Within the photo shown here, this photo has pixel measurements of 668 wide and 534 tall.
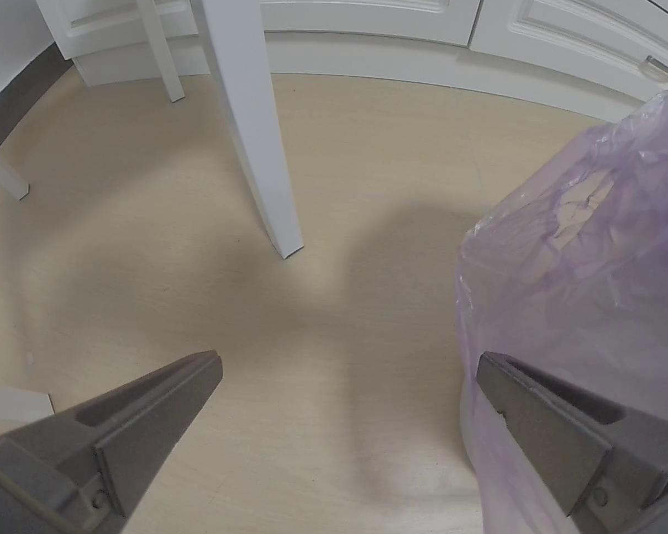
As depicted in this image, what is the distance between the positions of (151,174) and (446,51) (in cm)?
48.4

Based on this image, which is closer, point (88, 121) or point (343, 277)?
point (343, 277)

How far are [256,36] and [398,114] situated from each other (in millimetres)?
340

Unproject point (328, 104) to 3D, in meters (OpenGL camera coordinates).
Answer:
(-0.010, 0.247, -0.393)

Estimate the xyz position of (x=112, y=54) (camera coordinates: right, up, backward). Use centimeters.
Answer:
(-44.6, 39.2, -37.8)

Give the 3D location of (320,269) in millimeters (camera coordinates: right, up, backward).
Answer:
(-14, -3, -287)

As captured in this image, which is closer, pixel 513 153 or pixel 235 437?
pixel 235 437

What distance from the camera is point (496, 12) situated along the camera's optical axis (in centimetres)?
27.0

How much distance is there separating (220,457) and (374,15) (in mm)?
553

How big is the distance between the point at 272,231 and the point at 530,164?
37.4cm

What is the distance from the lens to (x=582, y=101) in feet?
1.221

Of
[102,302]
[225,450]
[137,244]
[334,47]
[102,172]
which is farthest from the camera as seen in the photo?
[334,47]

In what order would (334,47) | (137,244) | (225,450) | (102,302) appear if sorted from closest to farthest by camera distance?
(225,450), (102,302), (137,244), (334,47)

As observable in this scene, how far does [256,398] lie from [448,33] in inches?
20.61

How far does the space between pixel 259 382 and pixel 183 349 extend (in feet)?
0.264

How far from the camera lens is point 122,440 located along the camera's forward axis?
53 millimetres

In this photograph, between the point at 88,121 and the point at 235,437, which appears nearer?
the point at 235,437

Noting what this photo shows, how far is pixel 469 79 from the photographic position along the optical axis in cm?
39.3

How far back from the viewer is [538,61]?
12.64 inches

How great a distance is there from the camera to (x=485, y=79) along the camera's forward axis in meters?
0.387

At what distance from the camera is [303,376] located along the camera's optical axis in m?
0.248

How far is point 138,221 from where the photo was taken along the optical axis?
0.310m

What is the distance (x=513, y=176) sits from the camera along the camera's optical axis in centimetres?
33.6
